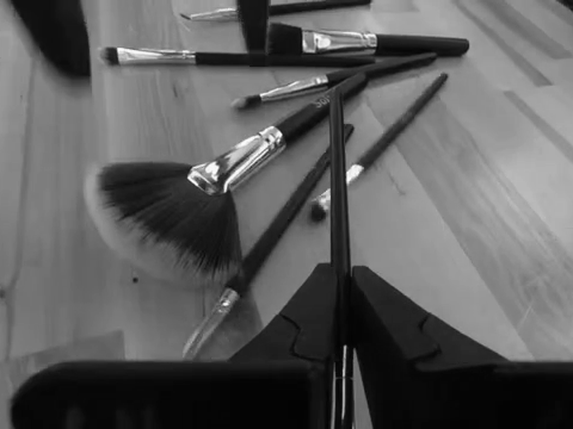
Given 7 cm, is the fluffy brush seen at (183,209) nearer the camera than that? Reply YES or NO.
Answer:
NO.
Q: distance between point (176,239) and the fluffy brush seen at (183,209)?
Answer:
1.4 cm.
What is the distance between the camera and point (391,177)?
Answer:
18.0 cm.
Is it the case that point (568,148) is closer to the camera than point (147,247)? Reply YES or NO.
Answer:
NO.
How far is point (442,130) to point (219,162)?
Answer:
12.1 cm.
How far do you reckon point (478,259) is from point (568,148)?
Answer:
10.6 cm.
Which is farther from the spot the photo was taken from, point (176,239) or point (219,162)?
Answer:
Point (219,162).
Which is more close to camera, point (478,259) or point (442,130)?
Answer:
Point (478,259).
